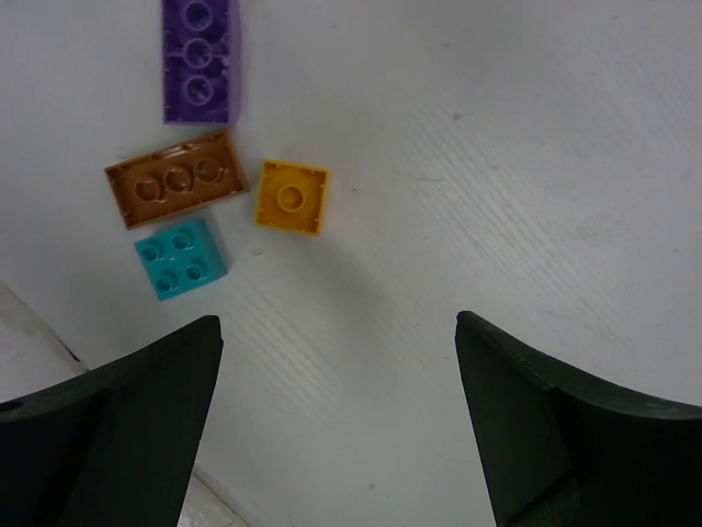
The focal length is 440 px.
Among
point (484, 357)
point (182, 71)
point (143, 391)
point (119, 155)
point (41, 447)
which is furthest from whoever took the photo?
point (119, 155)

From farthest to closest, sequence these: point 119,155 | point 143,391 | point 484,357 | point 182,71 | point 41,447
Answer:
point 119,155 > point 182,71 > point 484,357 > point 143,391 > point 41,447

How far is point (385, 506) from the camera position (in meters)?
0.251

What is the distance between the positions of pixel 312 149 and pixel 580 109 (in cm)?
13.8

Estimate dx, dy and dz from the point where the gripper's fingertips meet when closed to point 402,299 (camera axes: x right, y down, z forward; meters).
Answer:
(0.031, -0.002, 0.083)

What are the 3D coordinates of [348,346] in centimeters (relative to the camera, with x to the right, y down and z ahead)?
(-0.3, 4.3, 23.6)

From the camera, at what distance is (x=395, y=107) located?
0.216 m

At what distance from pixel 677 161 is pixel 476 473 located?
200 millimetres

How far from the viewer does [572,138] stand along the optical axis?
0.219m

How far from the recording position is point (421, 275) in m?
0.230

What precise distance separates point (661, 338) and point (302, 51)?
245 mm

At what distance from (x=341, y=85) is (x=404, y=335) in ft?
0.437

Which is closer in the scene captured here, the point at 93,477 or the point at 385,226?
the point at 93,477

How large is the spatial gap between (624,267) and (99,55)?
0.291 meters

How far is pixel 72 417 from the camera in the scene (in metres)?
0.071

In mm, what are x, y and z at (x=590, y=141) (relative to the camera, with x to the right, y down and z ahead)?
(121, -64, 220)

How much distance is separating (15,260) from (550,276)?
0.284 metres

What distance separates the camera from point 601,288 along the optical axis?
23.2 cm

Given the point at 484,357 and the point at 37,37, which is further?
the point at 37,37

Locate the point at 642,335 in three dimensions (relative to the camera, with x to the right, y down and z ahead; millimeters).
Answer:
(159, 38, 236)

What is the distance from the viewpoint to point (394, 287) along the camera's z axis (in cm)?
23.1

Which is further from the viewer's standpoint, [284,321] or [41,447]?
[284,321]

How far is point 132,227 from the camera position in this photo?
8.39 inches

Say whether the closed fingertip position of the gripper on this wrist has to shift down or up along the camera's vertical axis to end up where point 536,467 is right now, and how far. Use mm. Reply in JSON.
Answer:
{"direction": "down", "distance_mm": 20}

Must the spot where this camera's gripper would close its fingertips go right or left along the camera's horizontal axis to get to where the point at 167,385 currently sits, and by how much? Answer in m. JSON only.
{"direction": "left", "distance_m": 0.040}

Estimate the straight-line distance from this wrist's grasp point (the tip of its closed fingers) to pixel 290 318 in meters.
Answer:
0.089

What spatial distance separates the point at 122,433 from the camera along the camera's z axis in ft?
0.282
